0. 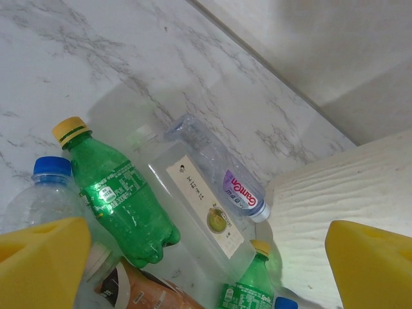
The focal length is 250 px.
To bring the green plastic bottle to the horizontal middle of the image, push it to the right.
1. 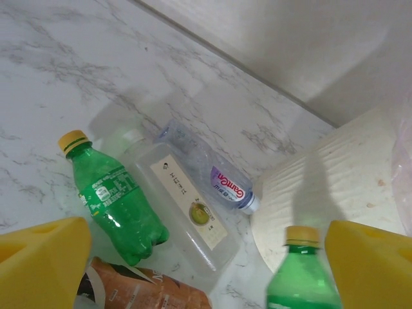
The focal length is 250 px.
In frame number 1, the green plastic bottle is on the left.
